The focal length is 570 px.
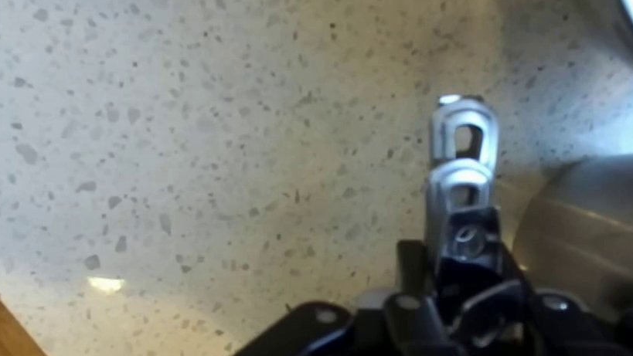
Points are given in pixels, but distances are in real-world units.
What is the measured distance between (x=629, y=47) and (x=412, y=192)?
0.270 ft

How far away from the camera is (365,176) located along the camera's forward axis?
194 mm

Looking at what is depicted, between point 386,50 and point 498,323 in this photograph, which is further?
point 386,50

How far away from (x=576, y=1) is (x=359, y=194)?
0.102 meters

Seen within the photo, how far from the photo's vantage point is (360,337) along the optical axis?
0.391 feet

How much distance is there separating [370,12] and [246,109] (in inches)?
2.01

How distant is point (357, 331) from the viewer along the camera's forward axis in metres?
0.122

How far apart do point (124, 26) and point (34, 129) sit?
0.041 m

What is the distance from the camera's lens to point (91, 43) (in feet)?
0.570

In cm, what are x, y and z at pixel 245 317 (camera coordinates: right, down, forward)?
(-2.4, 4.8, 19.3)

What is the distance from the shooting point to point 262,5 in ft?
0.593

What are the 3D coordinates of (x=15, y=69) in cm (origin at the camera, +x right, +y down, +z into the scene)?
(-8.6, -3.1, 17.1)

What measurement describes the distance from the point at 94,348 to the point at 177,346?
0.026 m

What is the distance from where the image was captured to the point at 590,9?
7.92 inches

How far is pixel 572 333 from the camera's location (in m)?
0.108

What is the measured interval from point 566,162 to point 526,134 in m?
0.020

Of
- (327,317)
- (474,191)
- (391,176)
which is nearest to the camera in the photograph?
(327,317)

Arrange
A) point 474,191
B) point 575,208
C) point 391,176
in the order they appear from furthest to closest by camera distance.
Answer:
point 391,176, point 575,208, point 474,191

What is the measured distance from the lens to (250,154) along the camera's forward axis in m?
0.186

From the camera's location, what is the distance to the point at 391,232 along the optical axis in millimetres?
199

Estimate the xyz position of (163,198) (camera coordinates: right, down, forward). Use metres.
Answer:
(-0.049, 0.007, 0.183)

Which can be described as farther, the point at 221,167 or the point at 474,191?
the point at 221,167
